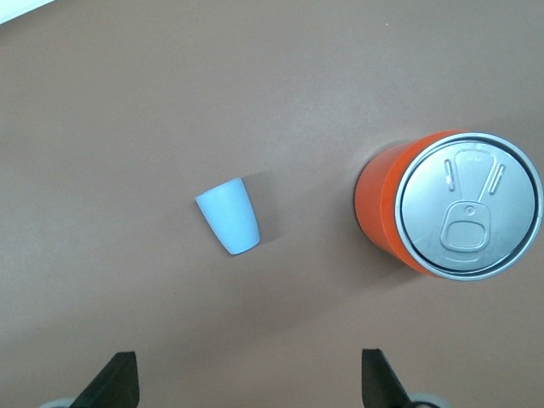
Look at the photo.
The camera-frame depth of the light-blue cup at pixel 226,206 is 57 cm.
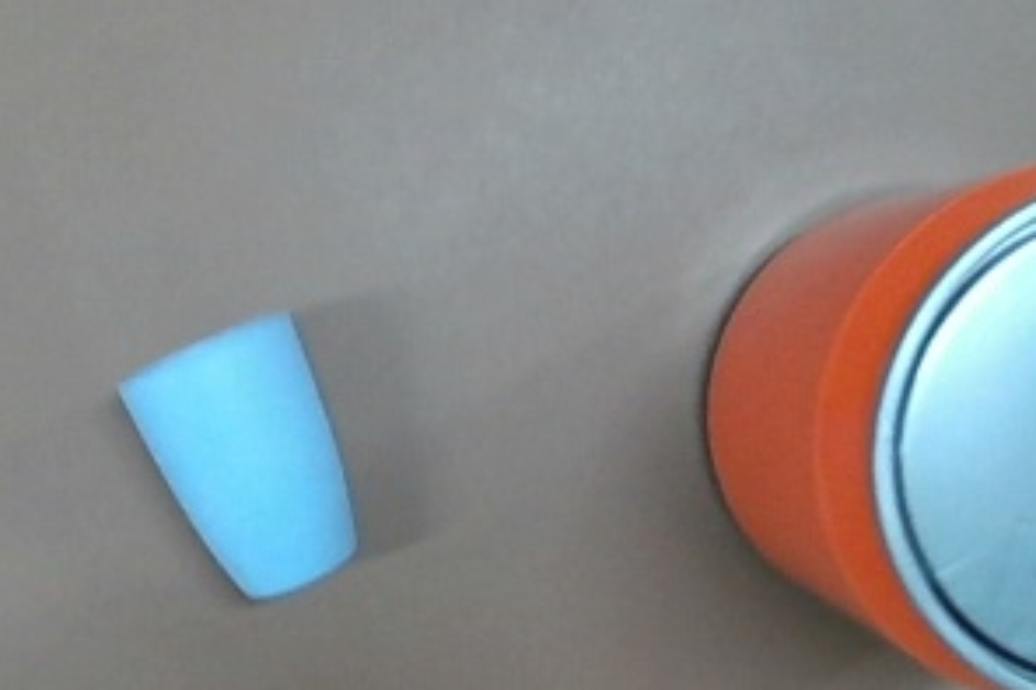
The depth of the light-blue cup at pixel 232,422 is 54 cm.
